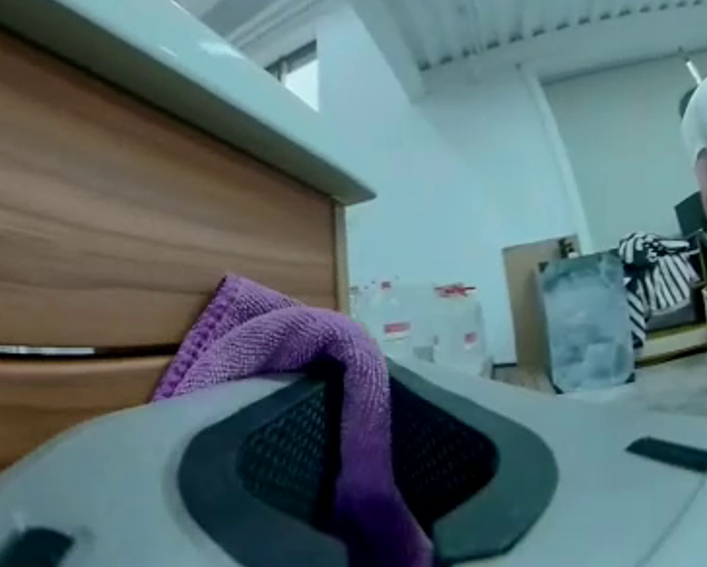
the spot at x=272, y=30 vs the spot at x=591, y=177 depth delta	146 cm
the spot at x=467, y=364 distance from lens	166 cm
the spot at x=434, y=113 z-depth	249 cm
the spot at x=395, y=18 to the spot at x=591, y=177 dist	217 cm
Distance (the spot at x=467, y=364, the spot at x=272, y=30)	520 cm
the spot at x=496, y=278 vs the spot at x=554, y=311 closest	The spot at x=554, y=311
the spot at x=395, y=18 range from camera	175 cm
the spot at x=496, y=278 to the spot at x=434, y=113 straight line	167 cm
